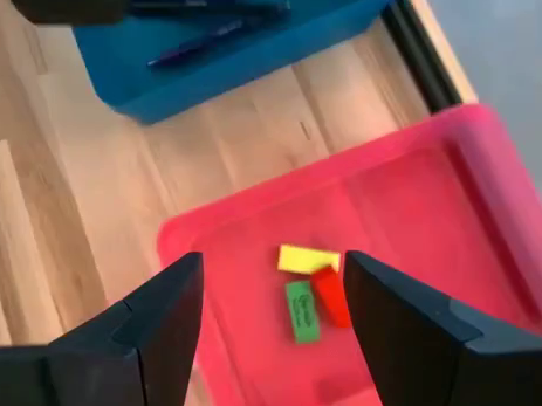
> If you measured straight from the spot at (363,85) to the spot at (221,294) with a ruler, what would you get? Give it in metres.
0.222 m.
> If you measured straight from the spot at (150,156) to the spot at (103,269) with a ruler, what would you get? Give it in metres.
0.107 m.
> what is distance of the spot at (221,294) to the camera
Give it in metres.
0.315 m.
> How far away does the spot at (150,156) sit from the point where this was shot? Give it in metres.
0.332 m.
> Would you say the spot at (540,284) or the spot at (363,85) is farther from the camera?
The spot at (363,85).
